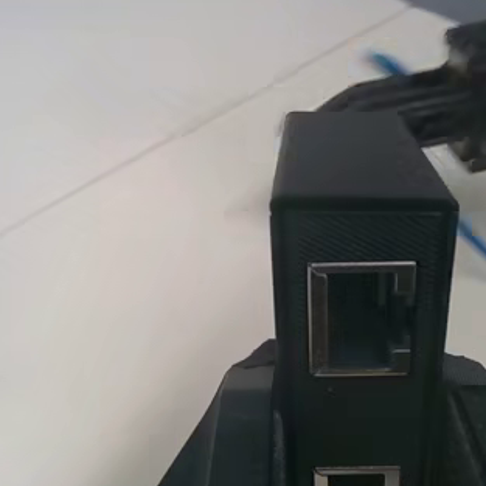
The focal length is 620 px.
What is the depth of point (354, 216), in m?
0.07
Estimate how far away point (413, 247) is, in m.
0.07
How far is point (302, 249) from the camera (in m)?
0.07
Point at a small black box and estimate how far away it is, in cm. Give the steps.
Pixel: (362, 208)
Endpoints: (278, 345), (443, 345)
Size in pixels = 443 - 278 = 165 px
Real size ~ 2.0 cm
Distance = focal length * real size / size in pixels = 620 * 2.0 / 165 = 7.5 cm
